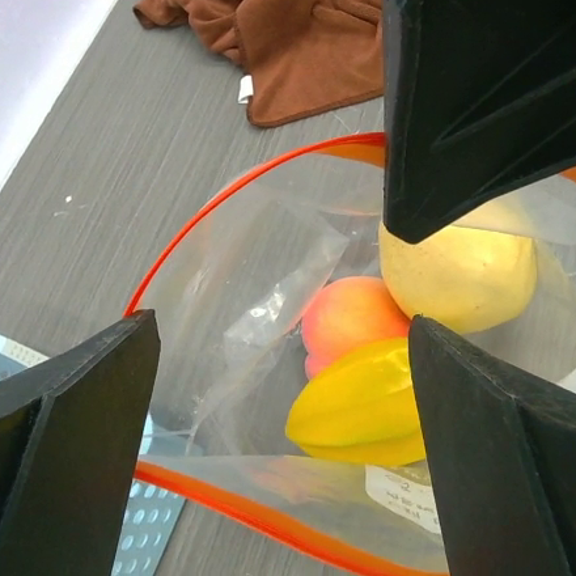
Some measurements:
tool tip to the white label at pixel x=246, y=87: 0.396 m.
